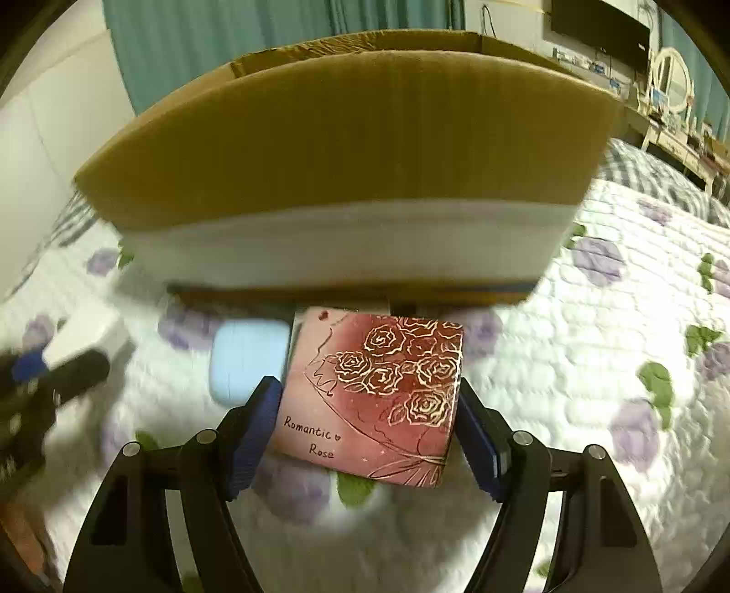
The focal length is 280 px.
The photo places the box wall at 346,151 at a depth of 7 cm.
The point at 542,359 is at a depth of 12 cm.
The depth of the point at 604,277 is 13 cm.
Between the pink case at 378,392 and the point at 310,310, the one that lies farther from the camera is the point at 310,310.
Along the camera's viewing axis, the point at 466,441 is 8 cm out.
Looking at the point at 137,256 and the point at 382,440, the one further back is the point at 137,256.
